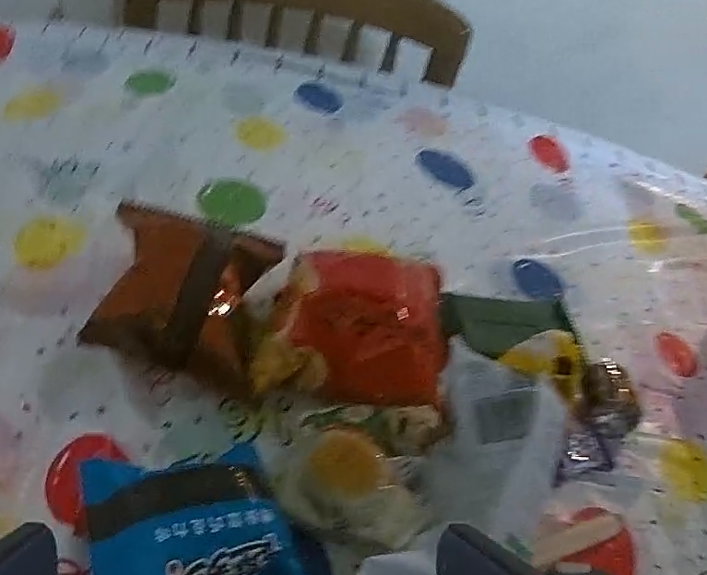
Comparing how far pixel <465, 334> and the blue snack packet at <193, 543> are from the camera, the farther is pixel <465, 334>.
The depth at pixel <252, 413> is 296 mm.
In this image, the depth of pixel <111, 44> is roughly 555 mm.
Pixel <73, 506> and the blue snack packet at <193, 543> sit about 62 mm from each other.
Judging by eye, pixel <492, 394> is 272 mm from the camera.
In the real scene, pixel <111, 44> and pixel <465, 334> are separated by 408 mm, point to point.
The direct distance between pixel <477, 435> and pixel <252, 413> works out to 99 mm.
Comparing pixel <265, 136> and pixel <73, 506>, the more distant object is pixel <265, 136>.
